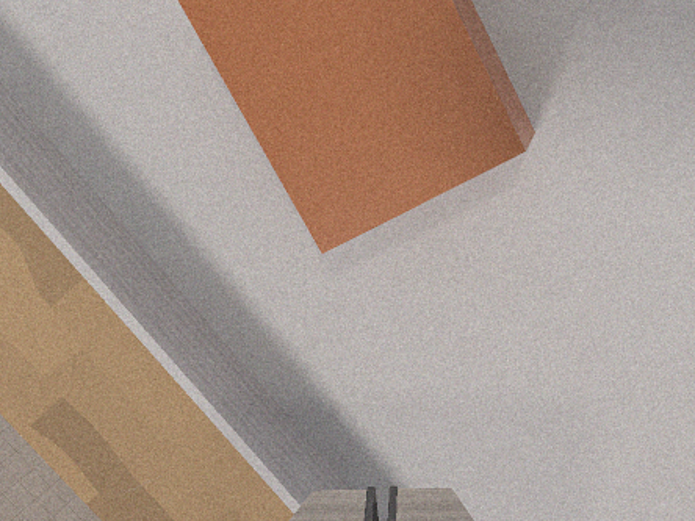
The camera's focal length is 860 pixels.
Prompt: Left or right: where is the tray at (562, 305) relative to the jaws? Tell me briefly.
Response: From what I can see, right.

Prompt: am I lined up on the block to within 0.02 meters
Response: no

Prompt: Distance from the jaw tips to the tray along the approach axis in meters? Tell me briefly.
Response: About 0.078 meters, forward only.

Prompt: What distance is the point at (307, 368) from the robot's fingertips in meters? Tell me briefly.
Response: That's about 0.097 meters.

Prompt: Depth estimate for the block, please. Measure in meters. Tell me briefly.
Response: 0.160 meters from the camera.

